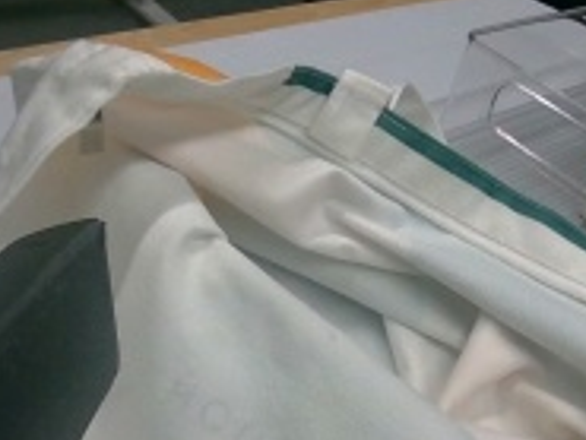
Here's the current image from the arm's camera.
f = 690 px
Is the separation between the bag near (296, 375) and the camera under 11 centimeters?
No
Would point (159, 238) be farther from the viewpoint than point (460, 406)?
No
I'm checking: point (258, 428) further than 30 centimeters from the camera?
No
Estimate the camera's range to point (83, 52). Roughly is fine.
23 centimeters
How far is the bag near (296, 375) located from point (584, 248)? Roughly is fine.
18 centimeters
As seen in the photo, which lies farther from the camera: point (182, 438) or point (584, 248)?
Point (584, 248)
